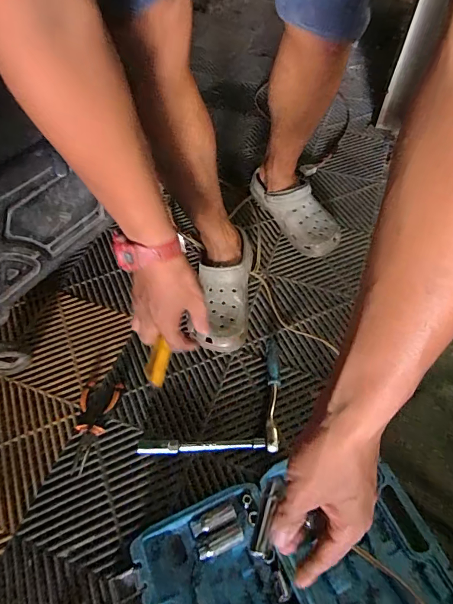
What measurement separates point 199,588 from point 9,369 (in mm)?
470

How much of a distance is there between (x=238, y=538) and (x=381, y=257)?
459 mm

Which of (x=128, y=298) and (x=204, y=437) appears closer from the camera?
(x=204, y=437)

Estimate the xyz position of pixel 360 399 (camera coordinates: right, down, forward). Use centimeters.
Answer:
(9.0, 6.6, 25.7)

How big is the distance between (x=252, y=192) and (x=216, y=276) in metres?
0.333

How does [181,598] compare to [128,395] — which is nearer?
[181,598]

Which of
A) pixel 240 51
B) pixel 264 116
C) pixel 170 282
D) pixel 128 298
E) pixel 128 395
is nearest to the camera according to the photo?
pixel 170 282

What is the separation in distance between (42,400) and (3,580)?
0.255 meters

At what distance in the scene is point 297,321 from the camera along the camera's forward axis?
76.0cm

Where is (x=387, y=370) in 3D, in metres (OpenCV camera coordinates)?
(0.103, 0.044, 0.245)

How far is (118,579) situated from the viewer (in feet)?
1.686

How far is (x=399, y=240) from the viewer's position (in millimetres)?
217

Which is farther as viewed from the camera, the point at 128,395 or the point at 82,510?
the point at 128,395

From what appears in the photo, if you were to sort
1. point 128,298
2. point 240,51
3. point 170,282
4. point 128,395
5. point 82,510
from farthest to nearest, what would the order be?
point 240,51 > point 128,298 > point 128,395 > point 82,510 > point 170,282

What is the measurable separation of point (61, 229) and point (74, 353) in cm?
23.2

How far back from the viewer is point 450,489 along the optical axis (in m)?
0.591

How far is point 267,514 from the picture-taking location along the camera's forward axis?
0.368 metres

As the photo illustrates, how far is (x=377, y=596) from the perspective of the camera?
501mm

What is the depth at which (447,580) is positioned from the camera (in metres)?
0.508

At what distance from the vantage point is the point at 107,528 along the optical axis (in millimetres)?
551

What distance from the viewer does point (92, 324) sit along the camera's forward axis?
76.7 cm

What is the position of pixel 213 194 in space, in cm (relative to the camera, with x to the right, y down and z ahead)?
(-2.2, -17.9, 63.3)

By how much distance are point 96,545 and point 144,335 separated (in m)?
0.309
